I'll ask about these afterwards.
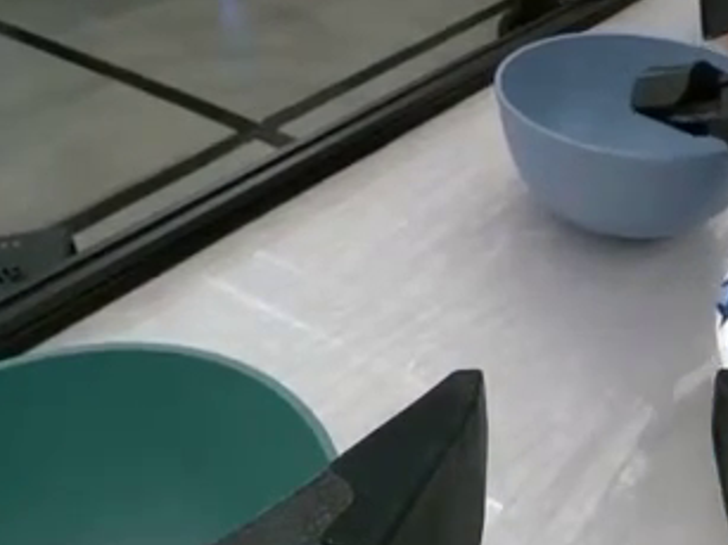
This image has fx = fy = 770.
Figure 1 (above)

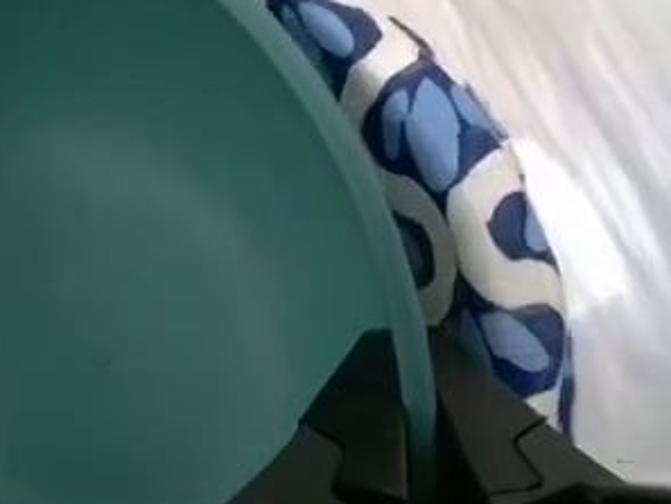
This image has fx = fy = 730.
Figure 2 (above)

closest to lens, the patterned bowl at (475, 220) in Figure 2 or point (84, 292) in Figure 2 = The patterned bowl at (475, 220) in Figure 2
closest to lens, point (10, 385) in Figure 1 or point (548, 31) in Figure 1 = Point (10, 385) in Figure 1
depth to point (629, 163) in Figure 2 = 17.5 cm
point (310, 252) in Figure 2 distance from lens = 12.3 cm
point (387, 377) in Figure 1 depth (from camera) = 33.7 cm
